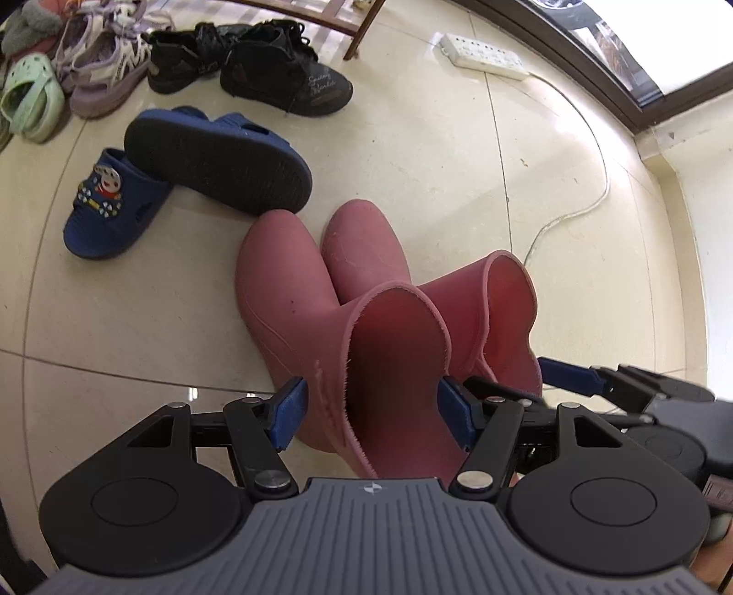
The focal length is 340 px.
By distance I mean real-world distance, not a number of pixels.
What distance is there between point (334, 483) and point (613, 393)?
19.2 centimetres

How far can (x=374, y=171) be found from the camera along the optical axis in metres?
0.398

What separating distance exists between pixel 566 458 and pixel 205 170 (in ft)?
1.052

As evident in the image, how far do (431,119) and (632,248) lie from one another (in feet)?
2.037

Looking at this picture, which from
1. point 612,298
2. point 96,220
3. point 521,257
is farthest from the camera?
point 612,298

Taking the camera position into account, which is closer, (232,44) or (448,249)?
(232,44)

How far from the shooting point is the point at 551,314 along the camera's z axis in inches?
19.38

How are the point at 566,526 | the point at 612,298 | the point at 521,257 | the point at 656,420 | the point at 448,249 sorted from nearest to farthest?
the point at 566,526
the point at 656,420
the point at 448,249
the point at 521,257
the point at 612,298

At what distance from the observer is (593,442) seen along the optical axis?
2.92 inches

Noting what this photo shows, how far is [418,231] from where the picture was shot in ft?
1.344

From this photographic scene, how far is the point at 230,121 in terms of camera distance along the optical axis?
0.841 feet

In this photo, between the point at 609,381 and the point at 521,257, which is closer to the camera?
the point at 609,381

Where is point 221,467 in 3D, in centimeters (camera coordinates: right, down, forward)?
(-14.1, 15.1, 26.6)

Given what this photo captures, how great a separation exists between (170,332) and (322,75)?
0.333 m

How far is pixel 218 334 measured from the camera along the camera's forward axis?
29.8 cm

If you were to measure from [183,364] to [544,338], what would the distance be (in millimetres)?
479

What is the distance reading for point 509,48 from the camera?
622mm

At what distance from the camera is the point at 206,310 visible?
0.297 m

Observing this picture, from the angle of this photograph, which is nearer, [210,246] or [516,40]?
[210,246]

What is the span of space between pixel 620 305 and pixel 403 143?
1.848 feet

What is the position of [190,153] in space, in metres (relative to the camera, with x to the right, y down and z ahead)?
(-0.163, -0.132, 0.251)

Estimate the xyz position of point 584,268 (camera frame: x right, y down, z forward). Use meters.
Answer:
(0.392, -0.063, 0.556)

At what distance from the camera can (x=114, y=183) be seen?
0.225m
